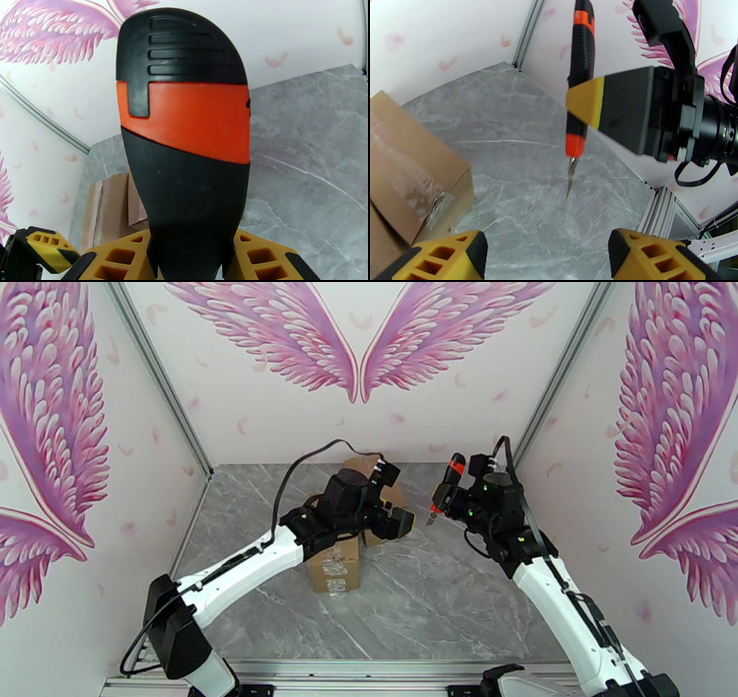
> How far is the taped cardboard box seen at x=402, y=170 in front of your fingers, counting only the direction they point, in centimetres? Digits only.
8.6
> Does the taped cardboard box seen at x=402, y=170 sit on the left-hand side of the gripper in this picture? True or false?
true
